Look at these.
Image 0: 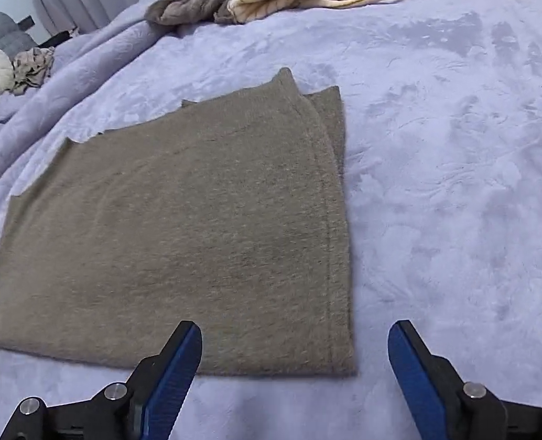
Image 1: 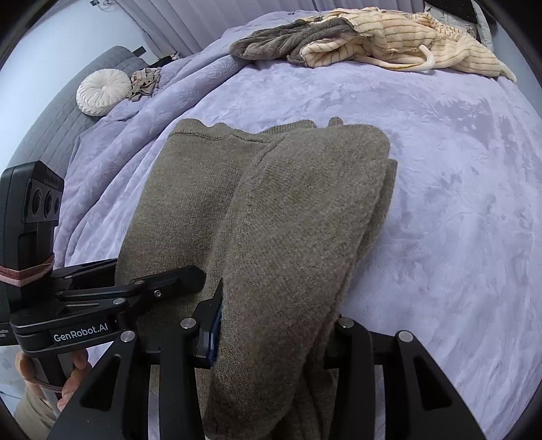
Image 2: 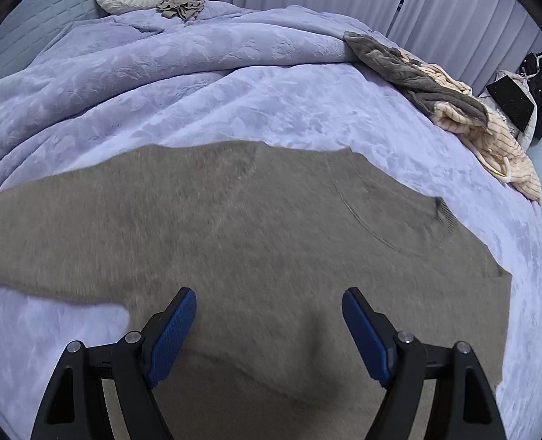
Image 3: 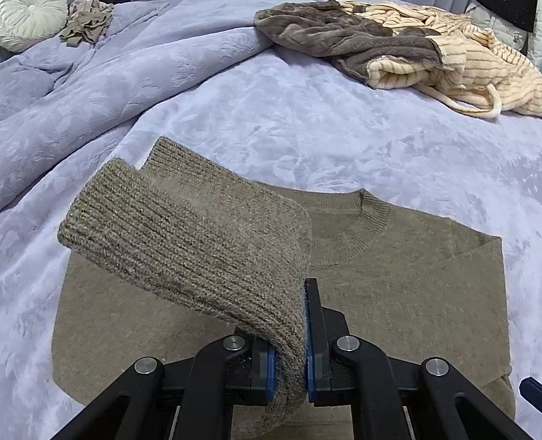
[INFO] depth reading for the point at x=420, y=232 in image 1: 6.4 inches.
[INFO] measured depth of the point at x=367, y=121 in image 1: 8.9 inches.
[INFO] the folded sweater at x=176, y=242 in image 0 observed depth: 9.3 inches.
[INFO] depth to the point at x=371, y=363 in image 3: 2.7 inches.
